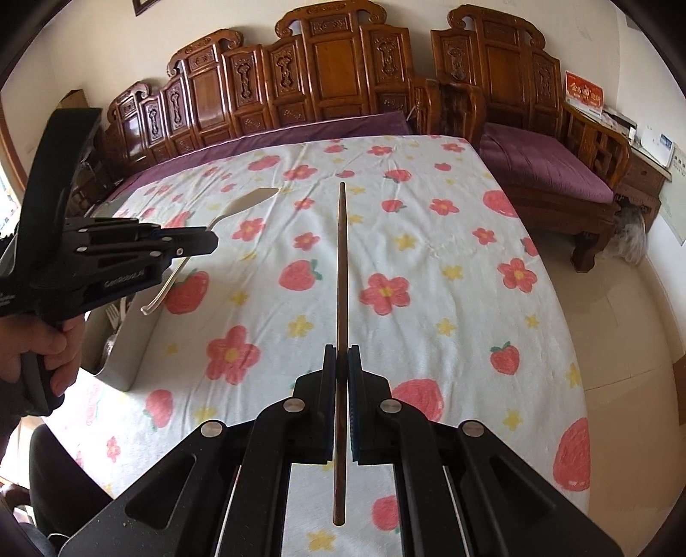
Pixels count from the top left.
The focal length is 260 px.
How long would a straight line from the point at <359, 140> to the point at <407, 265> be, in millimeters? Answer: The actual distance between the point at <359, 140> and the point at <407, 265> is close to 421 mm.
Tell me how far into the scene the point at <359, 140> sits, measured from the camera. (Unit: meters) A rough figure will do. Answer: The range from the camera to the point at <359, 140> is 0.56 m.
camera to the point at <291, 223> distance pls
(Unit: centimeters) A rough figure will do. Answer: In camera coordinates, the point at <291, 223> has a depth of 38 cm.
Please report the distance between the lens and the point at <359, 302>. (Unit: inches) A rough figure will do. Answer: The point at <359, 302> has a depth from the camera of 11 in.
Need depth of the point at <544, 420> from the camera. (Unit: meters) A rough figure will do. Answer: Along the camera's viewing axis, the point at <544, 420> is 0.17 m out.
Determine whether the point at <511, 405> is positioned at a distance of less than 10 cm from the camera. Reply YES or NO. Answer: NO.
